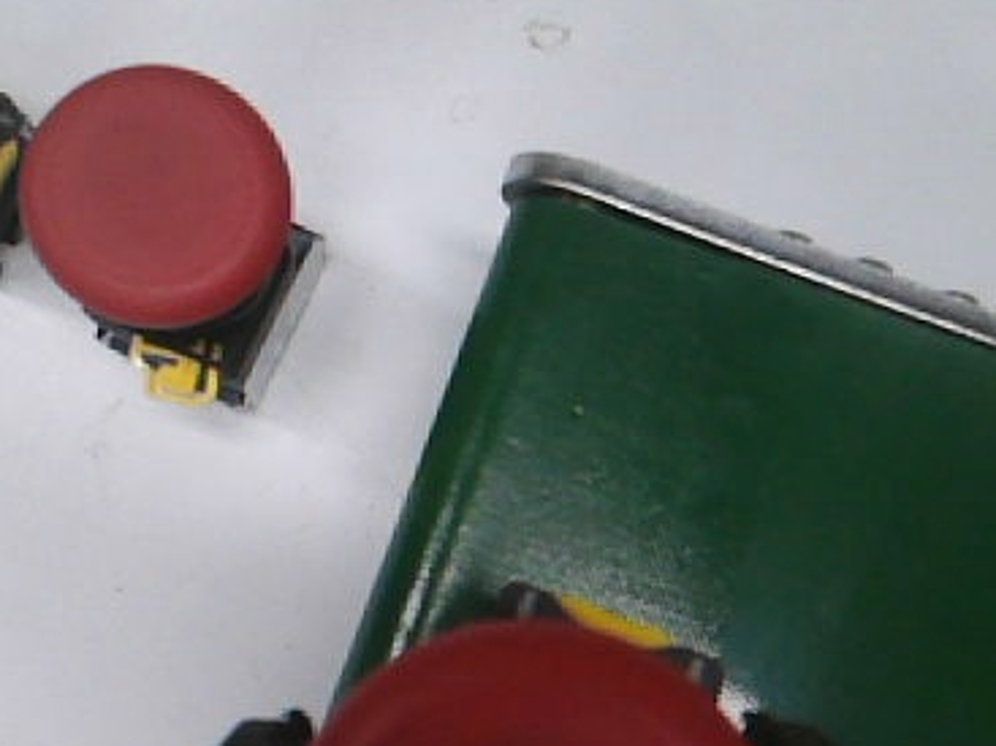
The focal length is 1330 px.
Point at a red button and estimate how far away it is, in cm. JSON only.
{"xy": [153, 188], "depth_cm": 19.2}
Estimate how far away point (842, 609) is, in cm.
20.1
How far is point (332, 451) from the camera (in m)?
0.27
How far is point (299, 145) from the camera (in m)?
0.27
